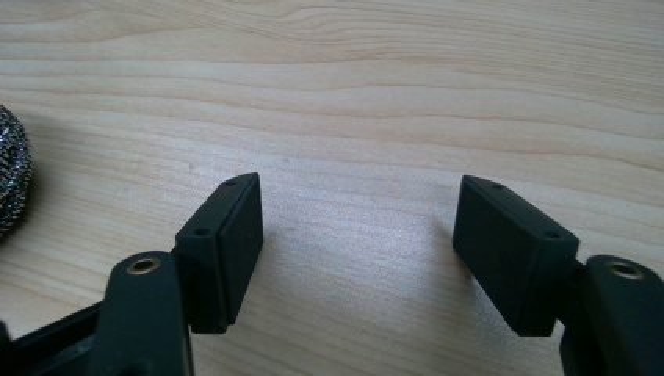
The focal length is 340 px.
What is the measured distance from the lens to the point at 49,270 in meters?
0.100

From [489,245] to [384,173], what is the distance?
0.047m

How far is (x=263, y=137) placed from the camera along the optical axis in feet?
0.408

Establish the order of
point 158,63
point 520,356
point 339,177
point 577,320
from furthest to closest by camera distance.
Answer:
point 158,63
point 339,177
point 520,356
point 577,320

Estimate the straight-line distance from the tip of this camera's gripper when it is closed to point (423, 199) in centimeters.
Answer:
2.2

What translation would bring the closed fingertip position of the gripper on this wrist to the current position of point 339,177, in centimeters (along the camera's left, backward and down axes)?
(0.6, -0.4, -1.2)

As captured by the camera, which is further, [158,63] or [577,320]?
[158,63]

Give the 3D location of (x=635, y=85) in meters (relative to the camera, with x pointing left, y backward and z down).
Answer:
(-0.127, -0.140, -0.043)

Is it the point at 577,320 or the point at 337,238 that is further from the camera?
the point at 337,238

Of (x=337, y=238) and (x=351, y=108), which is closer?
(x=337, y=238)

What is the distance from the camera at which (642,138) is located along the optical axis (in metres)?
0.127

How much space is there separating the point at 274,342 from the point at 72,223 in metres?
0.076

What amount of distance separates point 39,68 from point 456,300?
0.183 m

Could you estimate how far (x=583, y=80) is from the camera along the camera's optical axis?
14.1cm

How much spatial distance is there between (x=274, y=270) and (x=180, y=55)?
104 mm

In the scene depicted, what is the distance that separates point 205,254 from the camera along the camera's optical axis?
0.211 ft

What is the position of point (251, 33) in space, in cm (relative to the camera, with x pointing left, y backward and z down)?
(3.6, -15.2, -7.0)

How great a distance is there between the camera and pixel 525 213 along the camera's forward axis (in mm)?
73

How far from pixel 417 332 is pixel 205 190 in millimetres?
79

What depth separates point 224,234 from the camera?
0.220ft

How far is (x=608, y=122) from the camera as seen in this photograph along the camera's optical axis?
0.130 m

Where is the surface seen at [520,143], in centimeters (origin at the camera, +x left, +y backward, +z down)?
(-7.0, -12.5, -1.7)

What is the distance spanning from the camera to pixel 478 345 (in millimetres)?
90

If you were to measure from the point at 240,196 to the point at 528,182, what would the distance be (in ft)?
0.316

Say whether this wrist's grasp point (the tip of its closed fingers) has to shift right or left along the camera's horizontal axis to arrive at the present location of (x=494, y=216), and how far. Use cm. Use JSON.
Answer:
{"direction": "right", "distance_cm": 2.8}

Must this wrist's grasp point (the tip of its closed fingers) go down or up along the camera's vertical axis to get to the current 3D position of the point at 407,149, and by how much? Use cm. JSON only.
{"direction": "up", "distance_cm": 2.2}

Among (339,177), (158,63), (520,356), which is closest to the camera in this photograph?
(520,356)
